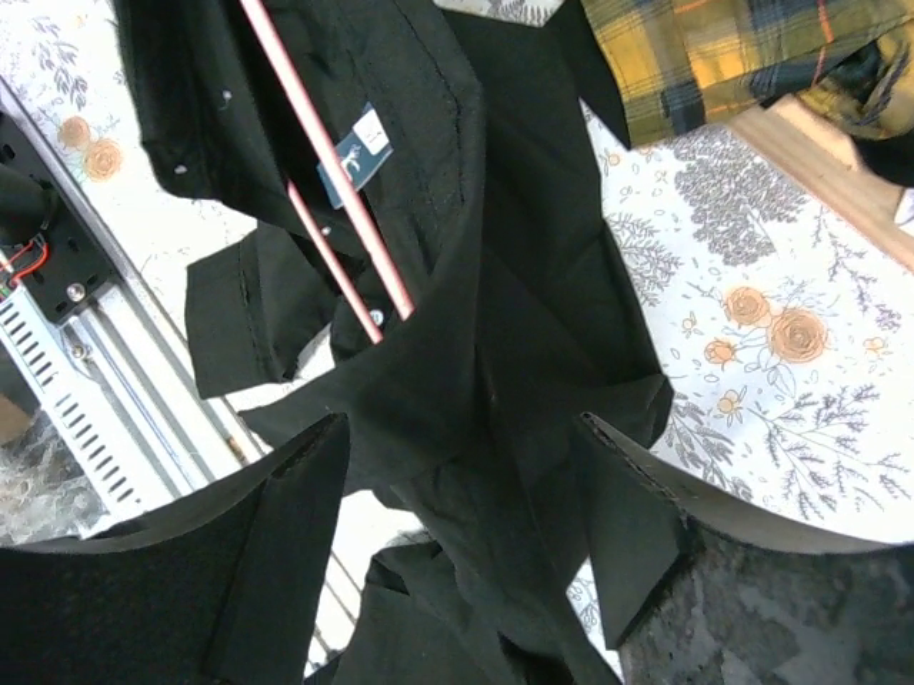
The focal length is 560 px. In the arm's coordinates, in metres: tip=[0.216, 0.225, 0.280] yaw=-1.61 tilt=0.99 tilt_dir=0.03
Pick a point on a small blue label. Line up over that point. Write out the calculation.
Small blue label: at (363, 150)
Going straight down, the gripper lands at: (460, 418)
Offset right in the image ≈ -0.029 m
Offset up in the image ≈ 0.079 m
Image right, in the arm's axes = (cos(yaw), sin(yaw)) = (cos(-1.61), sin(-1.61)) = (-0.039, -0.999)
Image up, in the arm's axes = (-sin(yaw), cos(yaw)) = (0.999, -0.039)
Move = offset right × image right + offset up × image up = -0.029 × (-0.039, -0.999) + 0.079 × (0.999, -0.039) = (0.080, 0.026) m
New position = tip + move = (0.216, 0.225) + (0.080, 0.026) = (0.296, 0.251) m
Length of the move = √(0.080² + 0.026²) = 0.084 m
Lined up to begin with (within 0.02 m)? 0.084 ≥ 0.02, so no
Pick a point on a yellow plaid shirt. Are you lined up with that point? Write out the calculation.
Yellow plaid shirt: at (693, 63)
Going straight down, the gripper lands at: (460, 418)
Offset right in the image ≈ 0.129 m
Offset up in the image ≈ 0.230 m
Image right, in the arm's axes = (cos(yaw), sin(yaw)) = (cos(-1.61), sin(-1.61)) = (-0.039, -0.999)
Image up, in the arm's axes = (-sin(yaw), cos(yaw)) = (0.999, -0.039)
Move = offset right × image right + offset up × image up = 0.129 × (-0.039, -0.999) + 0.230 × (0.999, -0.039) = (0.225, -0.138) m
New position = tip + move = (0.216, 0.225) + (0.225, -0.138) = (0.441, 0.087) m
Length of the move = √(0.225² + (-0.138)²) = 0.264 m
Lined up (within 0.02 m)? 0.264 ≥ 0.02, so no
